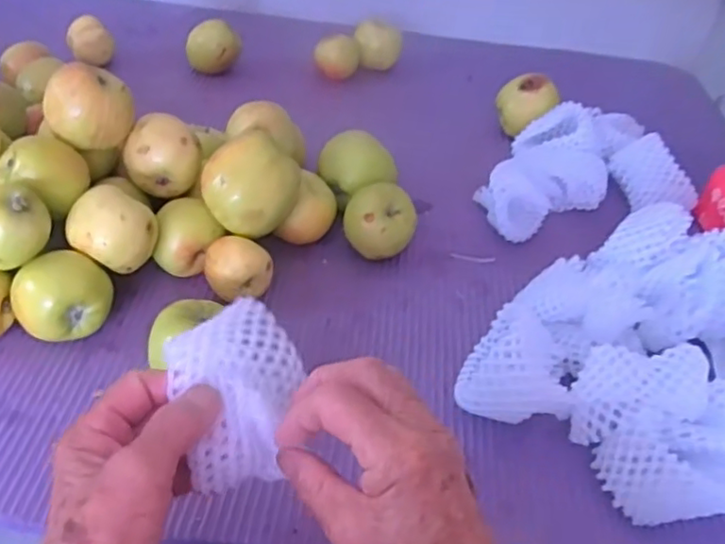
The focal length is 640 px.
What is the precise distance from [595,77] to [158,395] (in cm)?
73.4

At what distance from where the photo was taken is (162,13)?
2.874 ft

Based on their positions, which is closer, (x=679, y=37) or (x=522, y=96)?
(x=522, y=96)

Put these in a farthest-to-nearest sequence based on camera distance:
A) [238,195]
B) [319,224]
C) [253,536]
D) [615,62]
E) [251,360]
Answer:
[615,62] > [319,224] > [238,195] > [253,536] > [251,360]

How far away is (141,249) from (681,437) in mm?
380

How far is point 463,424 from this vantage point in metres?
0.452

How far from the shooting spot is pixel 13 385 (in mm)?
421

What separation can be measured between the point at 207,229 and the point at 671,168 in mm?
446

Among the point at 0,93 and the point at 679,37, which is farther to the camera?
the point at 679,37

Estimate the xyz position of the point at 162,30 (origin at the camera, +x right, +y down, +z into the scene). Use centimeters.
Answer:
(-26.8, -32.3, 84.7)

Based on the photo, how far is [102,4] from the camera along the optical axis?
0.871m

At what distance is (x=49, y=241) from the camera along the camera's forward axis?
440 mm

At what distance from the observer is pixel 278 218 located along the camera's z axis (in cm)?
50.5

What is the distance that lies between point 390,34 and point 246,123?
35.6 cm

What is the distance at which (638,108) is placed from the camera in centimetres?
84.4

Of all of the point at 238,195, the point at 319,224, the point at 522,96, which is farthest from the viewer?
the point at 522,96

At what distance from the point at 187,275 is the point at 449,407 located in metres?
0.228

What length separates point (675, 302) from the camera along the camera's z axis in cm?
49.8

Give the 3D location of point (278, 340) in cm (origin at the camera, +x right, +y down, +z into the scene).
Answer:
(-4.3, 3.5, 32.6)

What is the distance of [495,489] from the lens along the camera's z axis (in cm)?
41.8

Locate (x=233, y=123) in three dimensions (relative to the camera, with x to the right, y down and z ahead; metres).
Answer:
(-0.111, -0.127, 0.542)

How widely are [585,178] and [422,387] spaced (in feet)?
0.992

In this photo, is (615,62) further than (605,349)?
Yes
